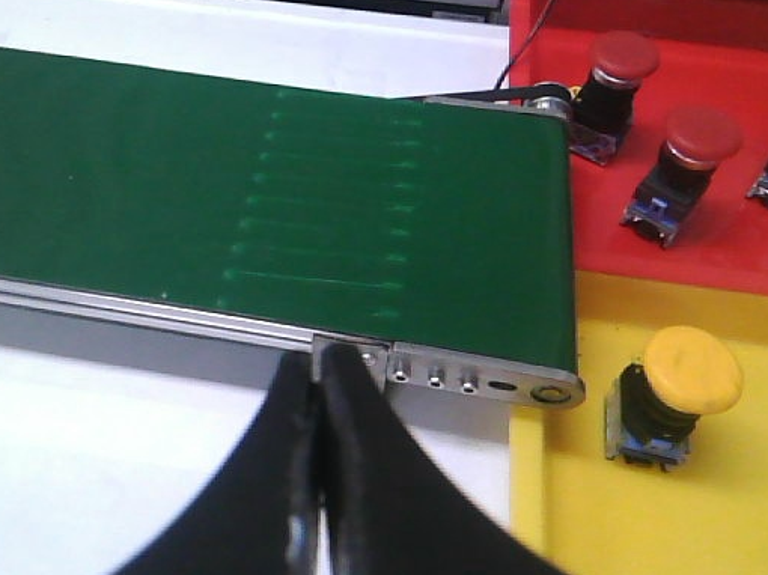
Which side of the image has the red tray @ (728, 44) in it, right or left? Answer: right
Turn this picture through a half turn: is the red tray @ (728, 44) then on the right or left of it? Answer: left
